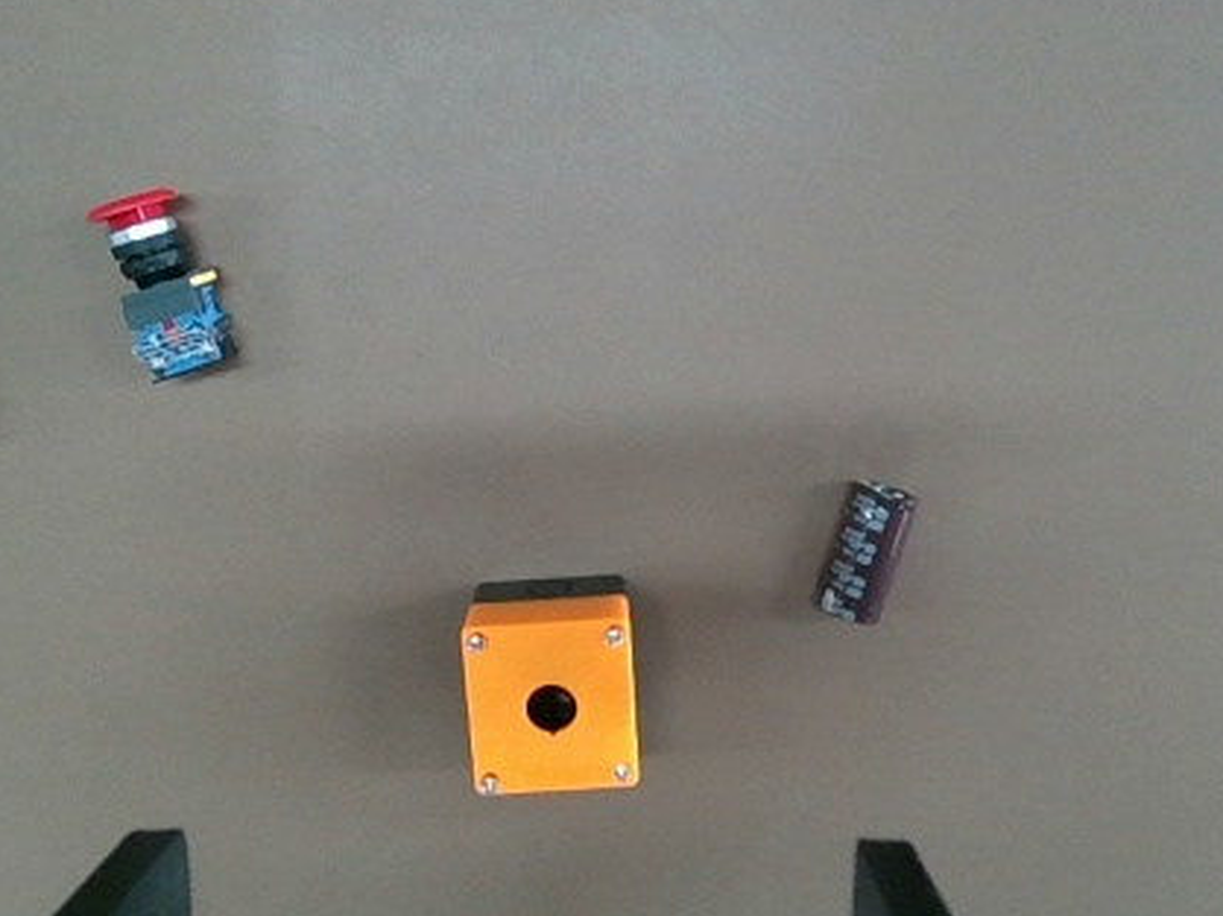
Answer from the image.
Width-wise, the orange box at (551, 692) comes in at 7 cm.
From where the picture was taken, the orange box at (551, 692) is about 50 cm away.
